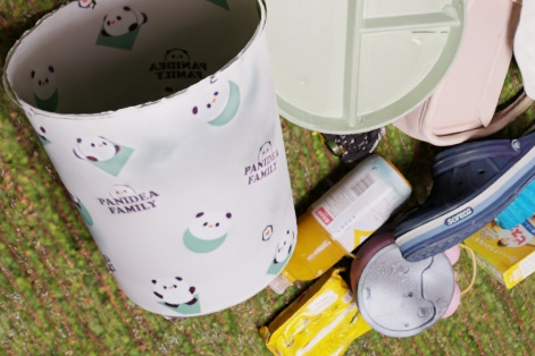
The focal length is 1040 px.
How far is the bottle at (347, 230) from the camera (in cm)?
115.2
